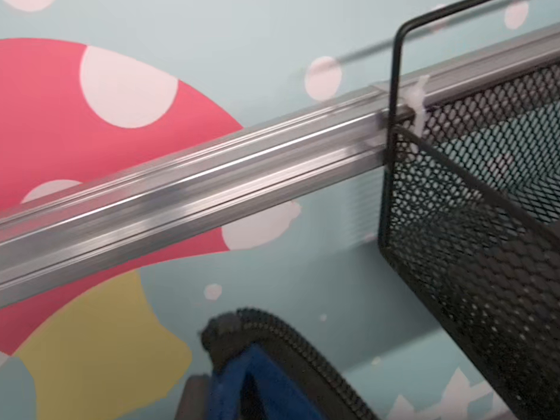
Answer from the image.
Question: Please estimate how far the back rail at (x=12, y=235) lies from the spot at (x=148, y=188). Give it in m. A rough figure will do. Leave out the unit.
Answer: 0.06

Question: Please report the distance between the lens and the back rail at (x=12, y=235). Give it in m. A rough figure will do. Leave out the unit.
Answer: 0.15

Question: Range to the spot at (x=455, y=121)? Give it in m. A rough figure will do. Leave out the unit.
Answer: 0.22

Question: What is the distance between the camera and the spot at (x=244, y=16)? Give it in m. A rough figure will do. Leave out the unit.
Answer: 0.19

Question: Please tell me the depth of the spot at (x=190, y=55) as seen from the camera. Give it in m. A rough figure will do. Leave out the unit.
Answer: 0.18

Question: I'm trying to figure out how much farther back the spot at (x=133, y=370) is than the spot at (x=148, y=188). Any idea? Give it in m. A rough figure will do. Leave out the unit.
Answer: 0.08

